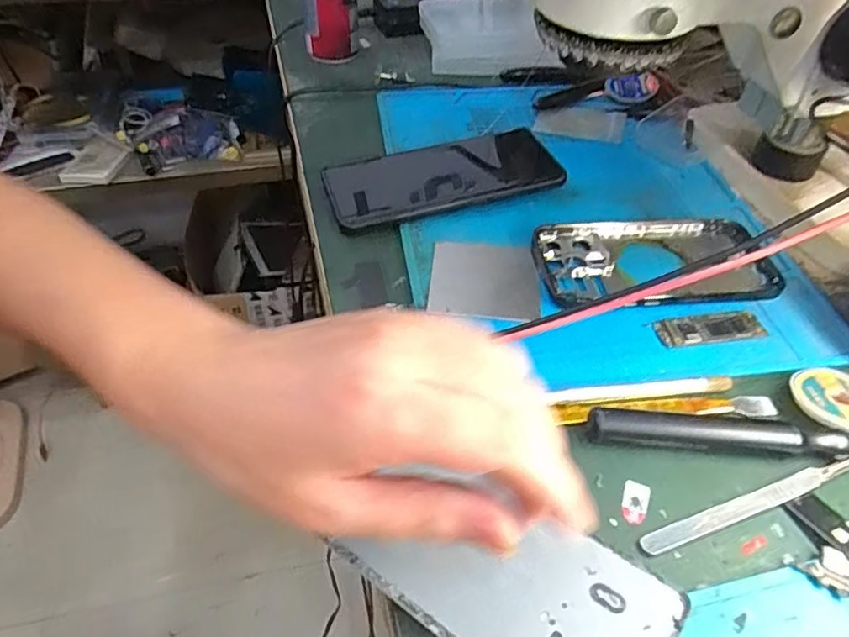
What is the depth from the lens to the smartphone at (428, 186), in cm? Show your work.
Opposite edges: (329, 203), (552, 154)
True size across the line of sight ≈ 16.6 cm
Size in the image = sqrt((552 - 329)^2 + (203 - 154)^2) = 228 px
Focal length ≈ 590 px
Depth = focal length * true size / size in the image = 590 * 16.6 / 228 = 43.0 cm
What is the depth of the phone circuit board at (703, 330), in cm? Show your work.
Opposite edges: (655, 334), (761, 323)
True size across the line of sight ≈ 6.1 cm
Size in the image = sqrt((761 - 655)^2 + (334 - 323)^2) = 107 px
Depth = focal length * true size / size in the image = 590 * 6.1 / 107 = 33.6 cm
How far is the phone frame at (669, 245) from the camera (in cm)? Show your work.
Opposite edges: (538, 272), (771, 261)
True size across the line of sight ≈ 14.8 cm
Size in the image = sqrt((771 - 538)^2 + (272 - 261)^2) = 233 px
Depth = focal length * true size / size in the image = 590 * 14.8 / 233 = 37.5 cm
